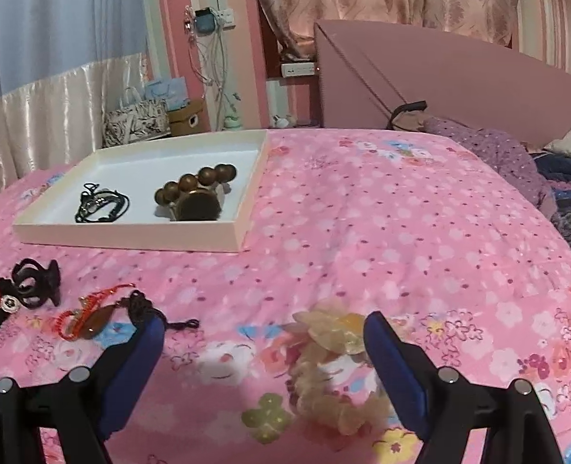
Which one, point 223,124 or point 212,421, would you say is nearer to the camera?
point 212,421

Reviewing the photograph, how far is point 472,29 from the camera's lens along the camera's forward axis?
966 millimetres

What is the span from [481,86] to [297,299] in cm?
146.0

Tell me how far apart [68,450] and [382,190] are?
32.6cm

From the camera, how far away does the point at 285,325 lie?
0.189 meters

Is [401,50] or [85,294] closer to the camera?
[85,294]

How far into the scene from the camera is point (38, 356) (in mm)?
155

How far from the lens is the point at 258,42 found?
1087 mm

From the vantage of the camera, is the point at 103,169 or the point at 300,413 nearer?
the point at 300,413

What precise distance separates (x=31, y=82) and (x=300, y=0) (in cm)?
105.9

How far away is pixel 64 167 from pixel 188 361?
1.847ft

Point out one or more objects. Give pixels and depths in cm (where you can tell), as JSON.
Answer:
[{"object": "pink headboard", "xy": [452, 78], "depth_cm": 105.2}, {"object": "cream bracelet", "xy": [333, 365]}, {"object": "tray", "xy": [243, 226], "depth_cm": 26.6}]

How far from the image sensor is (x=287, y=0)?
0.956m

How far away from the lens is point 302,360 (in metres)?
0.154

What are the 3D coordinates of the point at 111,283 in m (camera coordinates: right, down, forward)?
(-0.154, 0.046, 0.226)

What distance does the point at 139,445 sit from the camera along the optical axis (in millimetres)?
117

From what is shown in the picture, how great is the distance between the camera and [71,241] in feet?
0.879

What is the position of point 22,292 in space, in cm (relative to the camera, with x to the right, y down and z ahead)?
(-23.4, 5.4, 18.1)
